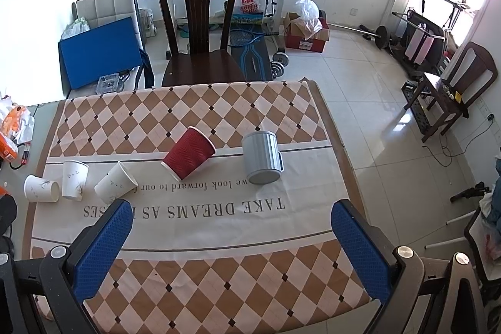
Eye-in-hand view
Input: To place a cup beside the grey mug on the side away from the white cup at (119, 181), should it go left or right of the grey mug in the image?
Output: right
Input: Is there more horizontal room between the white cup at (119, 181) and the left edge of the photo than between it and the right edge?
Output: no
